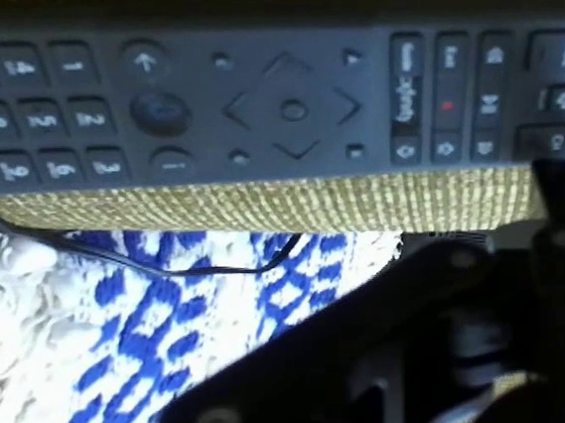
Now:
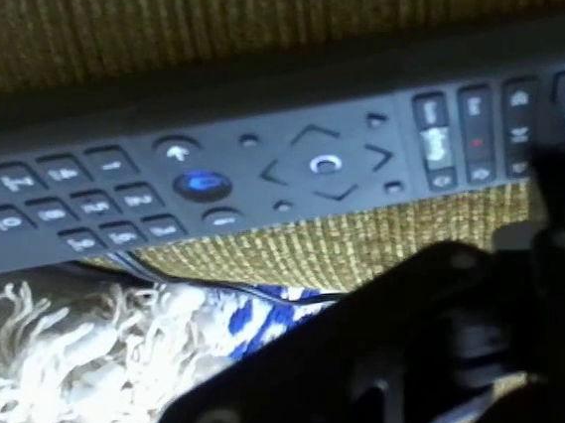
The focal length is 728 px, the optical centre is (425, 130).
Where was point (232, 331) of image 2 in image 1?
[100, 301]
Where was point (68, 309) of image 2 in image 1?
out of view
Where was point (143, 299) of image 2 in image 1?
out of view
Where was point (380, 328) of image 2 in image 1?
on the gripper
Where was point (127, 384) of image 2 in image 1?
out of view
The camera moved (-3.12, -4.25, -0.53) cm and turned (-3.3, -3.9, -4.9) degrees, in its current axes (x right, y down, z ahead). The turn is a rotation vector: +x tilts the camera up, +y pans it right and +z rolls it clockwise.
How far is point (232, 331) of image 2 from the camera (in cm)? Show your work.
Match in image 1: (100, 301)
Lens distortion: small
With the camera's turn undone = (100, 301) rotated by (3.3, 3.9, 4.9) degrees = (150, 228)
Disparity in y = 228 − 331 = -103 px
Pixels from centre = 228 − 130 = 98 px
Depth = (focal length × move down − pixels from centre × move ahead) ÷ disparity = (728 × (-4.25) − 98 × (-0.53)) ÷ (-103) = (-3094 − (-51.94)) ÷ (-103) = -3042.06 ÷ (-103) = 29.5 cm
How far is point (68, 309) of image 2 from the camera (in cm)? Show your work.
Match in image 1: out of view, so can't triangulate
Depth by eye ≈ 22.4 cm
